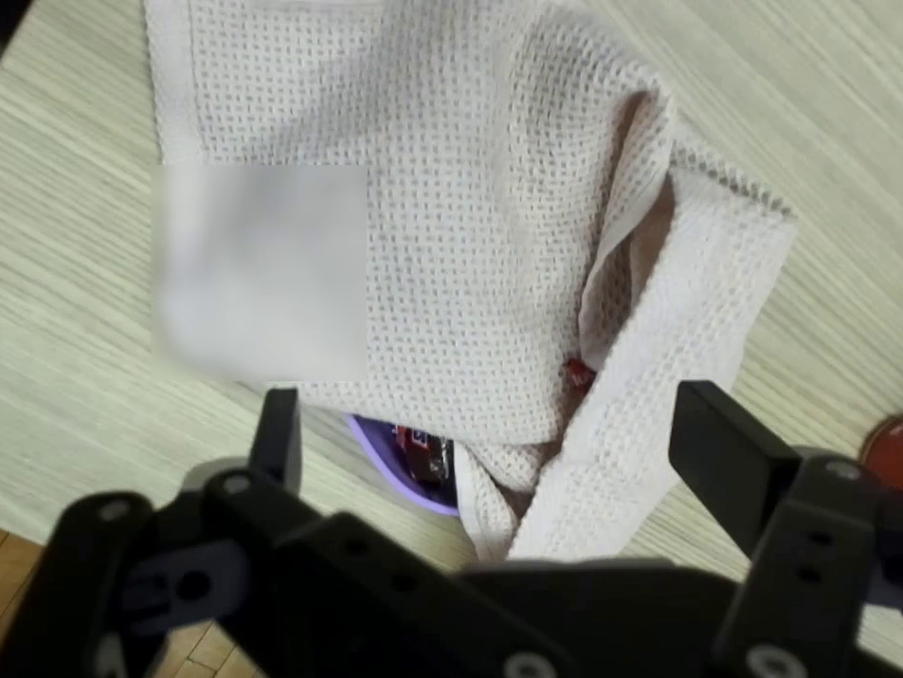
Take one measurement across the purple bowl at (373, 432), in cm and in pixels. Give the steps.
Physical size ≈ 5.6 cm
Opposite edges: (360, 417), (435, 512)
Size in pixels = sqrt((435 - 360)^2 + (512 - 417)^2) = 121 px
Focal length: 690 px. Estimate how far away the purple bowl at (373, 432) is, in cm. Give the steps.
Depth = focal length * physical size / size in pixels = 690 * 5.6 / 121 = 31.9 cm
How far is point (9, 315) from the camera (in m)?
0.280
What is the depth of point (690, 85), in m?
0.319
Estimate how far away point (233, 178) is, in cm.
28.6
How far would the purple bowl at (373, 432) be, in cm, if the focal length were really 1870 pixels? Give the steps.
Depth = focal length * physical size / size in pixels = 1870 * 5.6 / 121 = 86.5 cm
